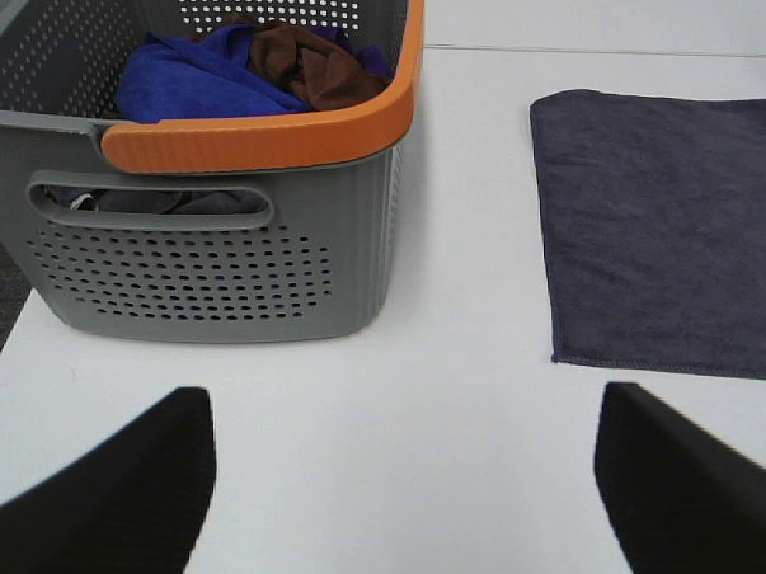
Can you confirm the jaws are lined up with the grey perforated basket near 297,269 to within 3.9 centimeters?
No
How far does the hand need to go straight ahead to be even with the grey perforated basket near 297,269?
Approx. 0.241 meters
